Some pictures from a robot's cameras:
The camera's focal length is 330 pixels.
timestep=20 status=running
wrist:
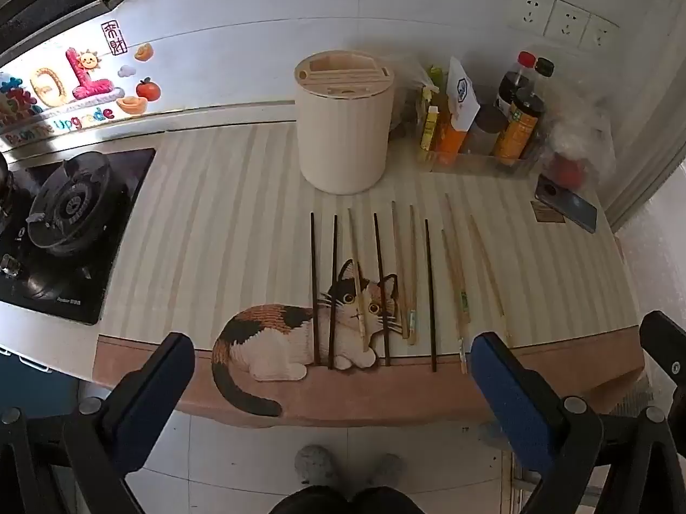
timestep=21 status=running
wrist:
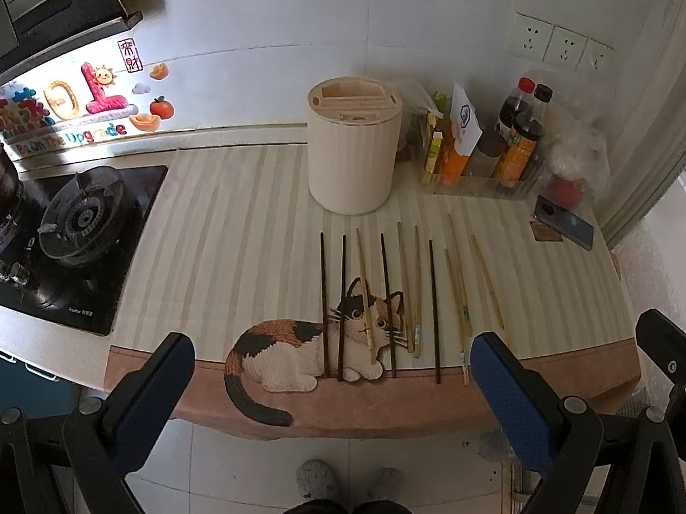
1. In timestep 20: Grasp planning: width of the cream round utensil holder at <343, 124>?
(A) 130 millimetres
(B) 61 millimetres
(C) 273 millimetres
(A) 130 millimetres
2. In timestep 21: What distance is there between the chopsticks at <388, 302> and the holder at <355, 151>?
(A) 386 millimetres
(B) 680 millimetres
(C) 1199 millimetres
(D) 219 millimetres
(D) 219 millimetres
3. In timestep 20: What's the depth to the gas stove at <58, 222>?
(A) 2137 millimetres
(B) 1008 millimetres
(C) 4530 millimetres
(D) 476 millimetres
(D) 476 millimetres
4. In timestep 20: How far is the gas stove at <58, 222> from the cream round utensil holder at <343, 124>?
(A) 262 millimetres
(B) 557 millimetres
(B) 557 millimetres
